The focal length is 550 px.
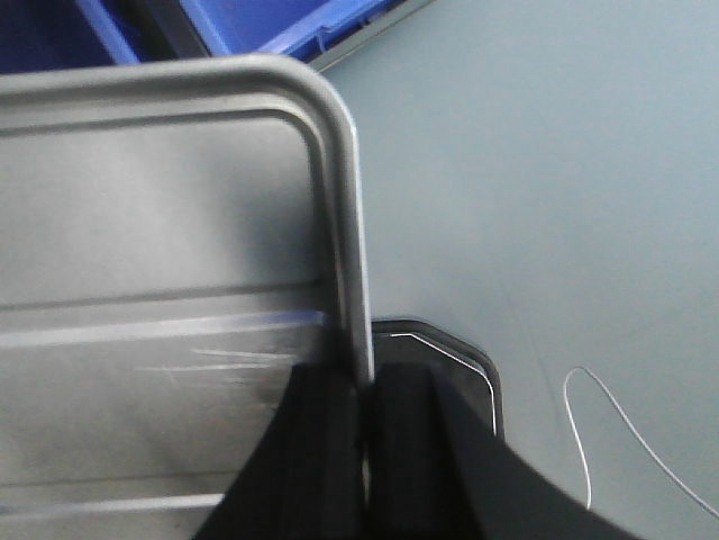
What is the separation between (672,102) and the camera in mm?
1114

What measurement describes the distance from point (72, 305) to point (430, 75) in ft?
2.95

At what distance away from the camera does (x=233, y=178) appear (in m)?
0.12

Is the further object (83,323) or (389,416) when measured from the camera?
(83,323)

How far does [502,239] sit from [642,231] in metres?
0.24

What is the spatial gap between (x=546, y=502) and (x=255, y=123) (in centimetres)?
8.4

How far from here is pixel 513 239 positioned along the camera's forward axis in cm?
94.0

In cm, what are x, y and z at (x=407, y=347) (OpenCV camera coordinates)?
(8.6, 17.0, 98.6)

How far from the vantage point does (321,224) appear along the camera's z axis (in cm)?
11.9

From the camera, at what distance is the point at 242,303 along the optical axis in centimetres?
12.2

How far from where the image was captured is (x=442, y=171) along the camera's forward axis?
101.0 cm

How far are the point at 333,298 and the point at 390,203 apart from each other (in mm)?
1020

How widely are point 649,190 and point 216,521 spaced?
1024 millimetres

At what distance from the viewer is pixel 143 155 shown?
11.5 centimetres

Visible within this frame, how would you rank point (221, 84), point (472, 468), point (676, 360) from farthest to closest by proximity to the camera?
1. point (676, 360)
2. point (221, 84)
3. point (472, 468)

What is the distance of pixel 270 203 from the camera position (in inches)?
4.56

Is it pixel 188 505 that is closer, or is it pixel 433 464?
pixel 433 464

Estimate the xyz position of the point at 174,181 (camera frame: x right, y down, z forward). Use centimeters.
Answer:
(-3.8, -1.4, 11.5)

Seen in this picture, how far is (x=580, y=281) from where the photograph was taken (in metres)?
0.94

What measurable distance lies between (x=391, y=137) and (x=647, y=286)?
52.6 cm

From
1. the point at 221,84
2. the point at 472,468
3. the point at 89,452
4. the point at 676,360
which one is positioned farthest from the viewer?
the point at 676,360

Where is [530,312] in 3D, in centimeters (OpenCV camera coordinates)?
(29.9, 10.5, 96.7)
